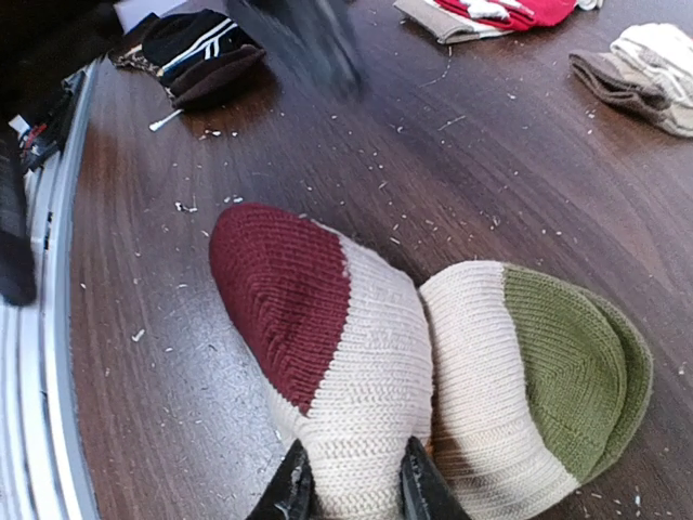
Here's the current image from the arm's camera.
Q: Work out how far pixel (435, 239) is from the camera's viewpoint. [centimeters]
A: Somewhere near 14.7 cm.
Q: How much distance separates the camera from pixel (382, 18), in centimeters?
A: Its depth is about 25.2 cm.
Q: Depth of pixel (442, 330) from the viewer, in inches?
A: It's 3.8 in away.
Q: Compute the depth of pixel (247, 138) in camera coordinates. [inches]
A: That's 8.0 in.
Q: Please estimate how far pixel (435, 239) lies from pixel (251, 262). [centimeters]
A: About 8.3 cm.
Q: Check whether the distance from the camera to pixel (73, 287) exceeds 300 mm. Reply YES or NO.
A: NO
